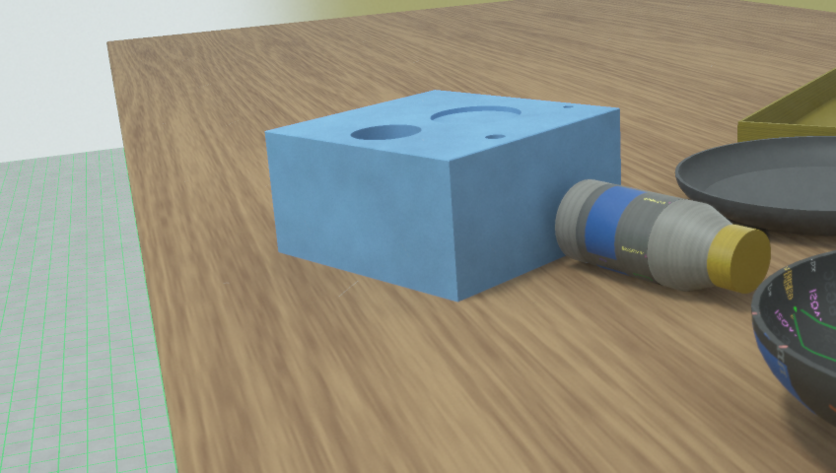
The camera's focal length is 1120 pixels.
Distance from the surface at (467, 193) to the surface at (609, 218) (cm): 7.2
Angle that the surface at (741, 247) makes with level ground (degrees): 89
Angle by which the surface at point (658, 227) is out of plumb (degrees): 37
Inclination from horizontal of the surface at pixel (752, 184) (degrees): 0
